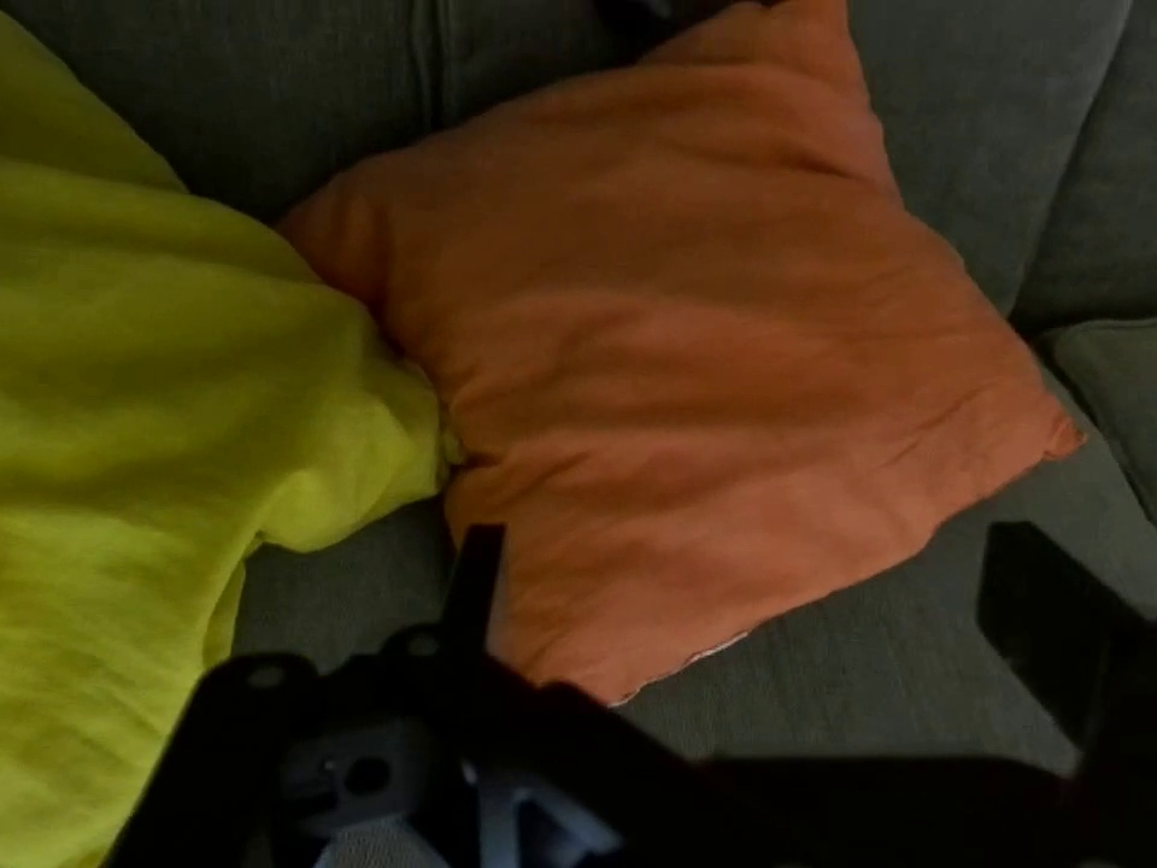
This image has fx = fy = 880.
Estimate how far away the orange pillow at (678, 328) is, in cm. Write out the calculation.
Real size ≈ 33.2 cm
Edges: (557, 85), (814, 600)
Size in the image = sqrt((814 - 557)^2 + (600 - 85)^2) = 576 px
Distance = focal length * real size / size in the image = 880 * 33.2 / 576 = 50.7 cm
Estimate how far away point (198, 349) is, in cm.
41.3
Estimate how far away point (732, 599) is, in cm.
48.6
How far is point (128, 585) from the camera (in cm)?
36.4
